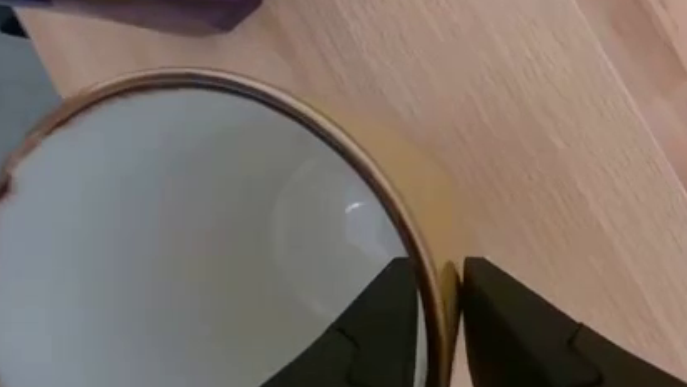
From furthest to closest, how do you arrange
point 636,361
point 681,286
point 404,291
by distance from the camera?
point 681,286 > point 404,291 > point 636,361

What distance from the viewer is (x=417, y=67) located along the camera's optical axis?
194 millimetres

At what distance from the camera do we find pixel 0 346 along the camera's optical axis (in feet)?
0.393

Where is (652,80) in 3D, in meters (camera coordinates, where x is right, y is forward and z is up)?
(0.181, 0.298, 0.066)

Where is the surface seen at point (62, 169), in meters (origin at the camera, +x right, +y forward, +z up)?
(-0.059, 0.119, 0.005)

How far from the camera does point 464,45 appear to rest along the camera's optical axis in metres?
0.188

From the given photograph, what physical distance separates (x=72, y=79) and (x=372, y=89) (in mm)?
133

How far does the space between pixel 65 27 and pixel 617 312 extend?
249 mm

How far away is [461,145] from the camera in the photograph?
19.2 centimetres

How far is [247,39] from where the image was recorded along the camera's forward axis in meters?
0.214

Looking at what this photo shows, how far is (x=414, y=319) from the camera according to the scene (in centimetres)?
8.0

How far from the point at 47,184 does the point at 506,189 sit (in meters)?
0.139

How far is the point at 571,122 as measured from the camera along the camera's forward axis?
180 mm

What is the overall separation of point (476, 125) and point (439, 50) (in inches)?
1.19

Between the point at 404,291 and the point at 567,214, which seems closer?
the point at 404,291

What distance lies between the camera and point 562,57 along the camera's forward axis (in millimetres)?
178

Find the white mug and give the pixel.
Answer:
(182,282)

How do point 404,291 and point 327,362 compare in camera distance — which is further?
point 404,291
